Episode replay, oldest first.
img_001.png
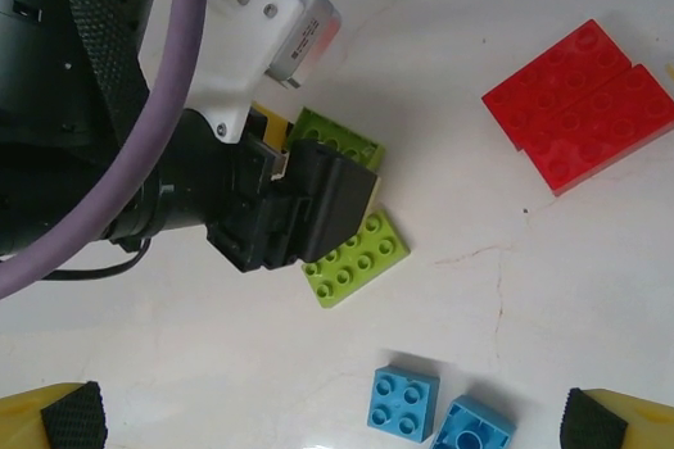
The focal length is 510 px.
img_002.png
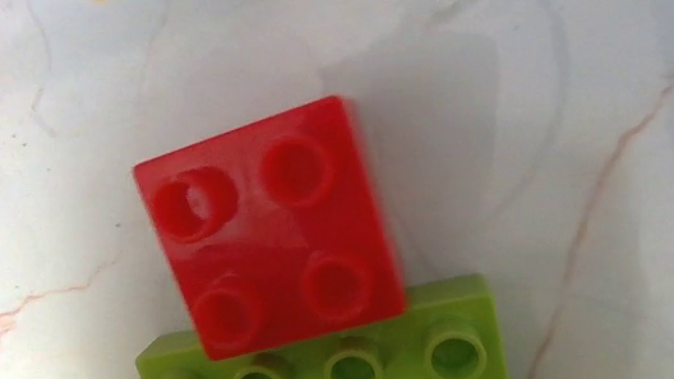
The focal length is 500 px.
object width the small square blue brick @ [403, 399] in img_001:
34 millimetres
